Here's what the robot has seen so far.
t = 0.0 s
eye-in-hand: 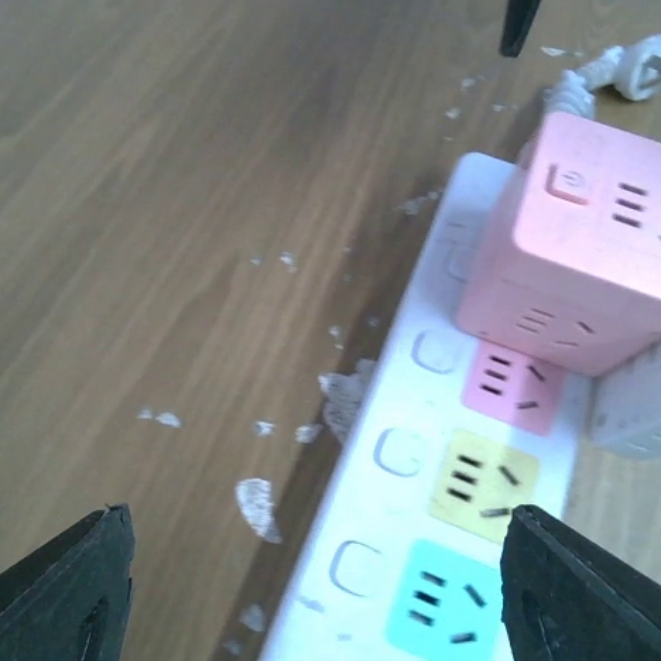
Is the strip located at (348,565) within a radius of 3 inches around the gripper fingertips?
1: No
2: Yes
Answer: 1
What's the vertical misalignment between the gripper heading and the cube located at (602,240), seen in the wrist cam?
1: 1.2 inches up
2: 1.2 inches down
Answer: 1
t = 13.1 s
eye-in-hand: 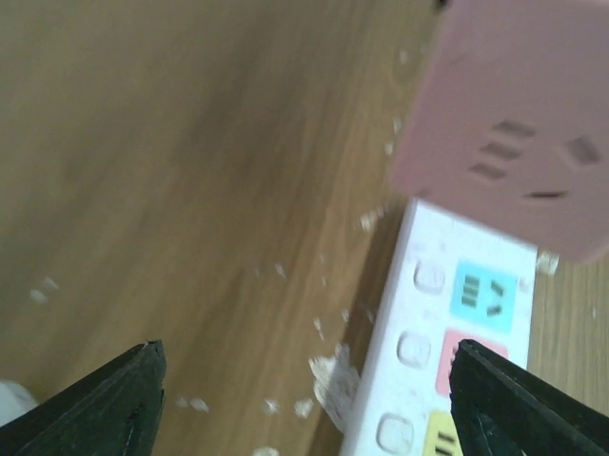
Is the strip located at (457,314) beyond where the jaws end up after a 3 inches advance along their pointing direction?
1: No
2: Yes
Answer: 2
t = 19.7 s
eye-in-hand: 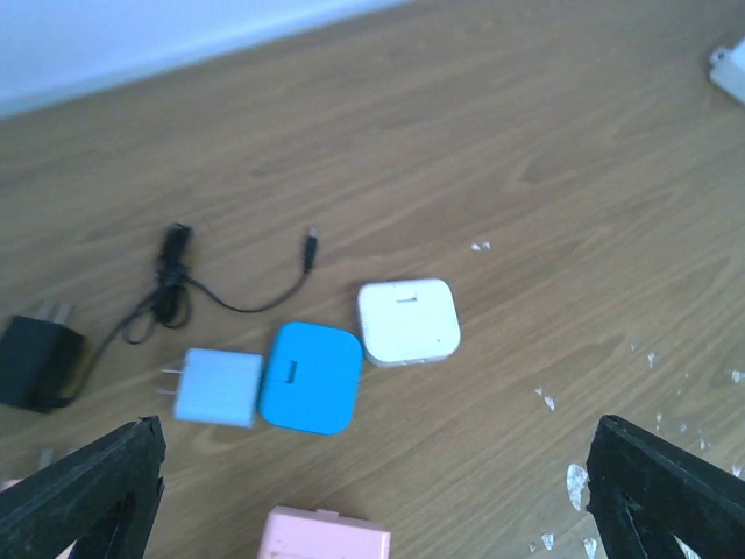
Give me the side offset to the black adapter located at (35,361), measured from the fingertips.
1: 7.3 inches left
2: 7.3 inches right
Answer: 1
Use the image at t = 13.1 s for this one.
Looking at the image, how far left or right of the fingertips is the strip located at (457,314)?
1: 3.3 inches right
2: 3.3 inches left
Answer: 1
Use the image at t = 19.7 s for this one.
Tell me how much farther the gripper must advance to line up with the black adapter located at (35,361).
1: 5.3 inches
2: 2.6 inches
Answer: 1
